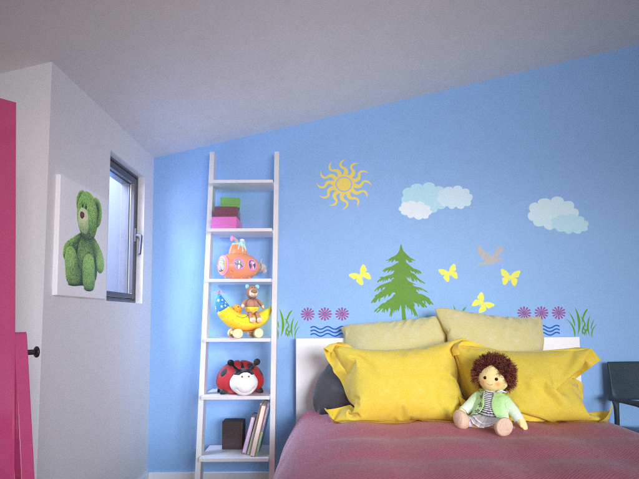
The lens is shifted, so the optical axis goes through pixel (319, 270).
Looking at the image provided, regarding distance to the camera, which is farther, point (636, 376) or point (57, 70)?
point (636, 376)

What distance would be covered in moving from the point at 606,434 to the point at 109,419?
2.10m

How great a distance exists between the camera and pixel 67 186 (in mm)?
2067

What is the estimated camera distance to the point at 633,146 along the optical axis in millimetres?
3184

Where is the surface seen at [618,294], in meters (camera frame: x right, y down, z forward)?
(1.68, 0.14, 3.11)

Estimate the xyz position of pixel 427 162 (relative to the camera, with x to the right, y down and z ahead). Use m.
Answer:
(0.62, -0.62, 3.18)

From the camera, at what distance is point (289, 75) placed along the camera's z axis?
8.37ft

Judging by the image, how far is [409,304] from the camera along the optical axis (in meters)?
3.11

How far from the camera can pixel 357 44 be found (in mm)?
2407

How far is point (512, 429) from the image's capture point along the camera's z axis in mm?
2211

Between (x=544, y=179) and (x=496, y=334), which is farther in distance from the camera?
(x=544, y=179)

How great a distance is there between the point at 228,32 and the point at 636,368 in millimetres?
2690

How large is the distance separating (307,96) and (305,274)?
965mm

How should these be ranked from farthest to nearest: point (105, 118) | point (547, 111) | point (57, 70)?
point (547, 111) → point (105, 118) → point (57, 70)

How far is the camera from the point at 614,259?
3.13 m

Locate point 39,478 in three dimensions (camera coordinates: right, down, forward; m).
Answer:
(-0.95, 0.71, 1.88)

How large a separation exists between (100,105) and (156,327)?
126cm

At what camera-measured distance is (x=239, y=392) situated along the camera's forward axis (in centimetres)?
272

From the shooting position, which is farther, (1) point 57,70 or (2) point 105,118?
(2) point 105,118

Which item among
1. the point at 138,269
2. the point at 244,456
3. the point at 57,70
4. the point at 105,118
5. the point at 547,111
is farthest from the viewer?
the point at 547,111

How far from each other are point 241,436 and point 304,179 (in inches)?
57.1

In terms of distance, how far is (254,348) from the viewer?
122 inches

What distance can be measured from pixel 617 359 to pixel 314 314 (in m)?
1.71
